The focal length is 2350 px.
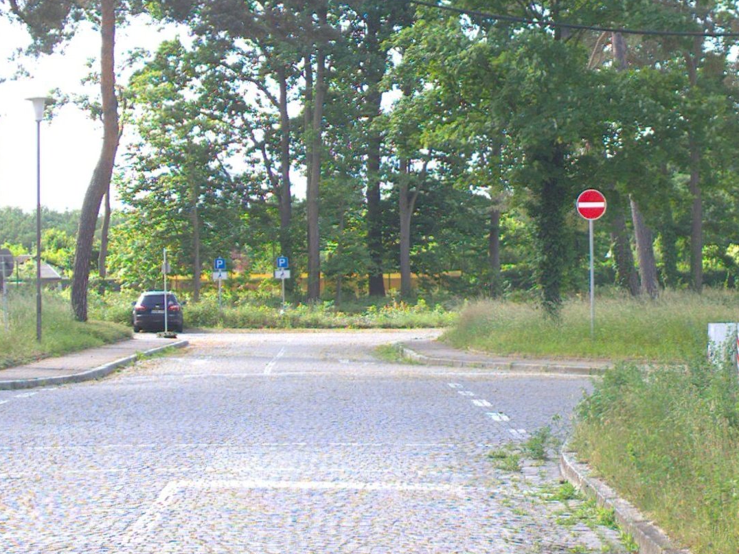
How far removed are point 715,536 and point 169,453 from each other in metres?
8.41

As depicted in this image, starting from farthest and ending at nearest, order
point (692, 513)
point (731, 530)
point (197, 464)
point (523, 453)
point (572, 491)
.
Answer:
point (523, 453)
point (197, 464)
point (572, 491)
point (692, 513)
point (731, 530)

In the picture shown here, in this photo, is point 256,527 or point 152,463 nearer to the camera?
point 256,527

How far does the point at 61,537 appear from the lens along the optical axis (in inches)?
553

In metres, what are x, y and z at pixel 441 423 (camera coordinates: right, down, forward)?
(0.78, 1.58, 25.41)

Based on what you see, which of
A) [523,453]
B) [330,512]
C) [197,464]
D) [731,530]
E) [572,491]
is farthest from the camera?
[523,453]

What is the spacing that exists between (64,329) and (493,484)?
1300 inches

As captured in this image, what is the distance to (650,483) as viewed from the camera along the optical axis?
16.4 metres

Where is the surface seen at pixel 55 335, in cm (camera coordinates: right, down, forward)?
(-672, 124, 5036)

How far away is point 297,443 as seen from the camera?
72.7 ft

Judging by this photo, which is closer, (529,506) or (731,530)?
(731,530)

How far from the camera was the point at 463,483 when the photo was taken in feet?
59.7

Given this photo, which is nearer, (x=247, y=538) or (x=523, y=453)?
(x=247, y=538)

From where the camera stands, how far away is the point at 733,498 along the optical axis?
13.4 metres

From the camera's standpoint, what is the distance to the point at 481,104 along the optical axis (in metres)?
52.0

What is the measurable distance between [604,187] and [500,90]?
123 inches

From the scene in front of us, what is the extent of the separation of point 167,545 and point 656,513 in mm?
3609

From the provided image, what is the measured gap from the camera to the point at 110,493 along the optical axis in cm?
1715

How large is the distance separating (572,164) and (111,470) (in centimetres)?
3330

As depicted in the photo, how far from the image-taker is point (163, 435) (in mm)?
23407

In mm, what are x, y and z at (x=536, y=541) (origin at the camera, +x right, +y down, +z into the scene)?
(1016, 1610, 14367)

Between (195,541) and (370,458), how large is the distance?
6870 millimetres

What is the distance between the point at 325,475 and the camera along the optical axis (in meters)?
18.6
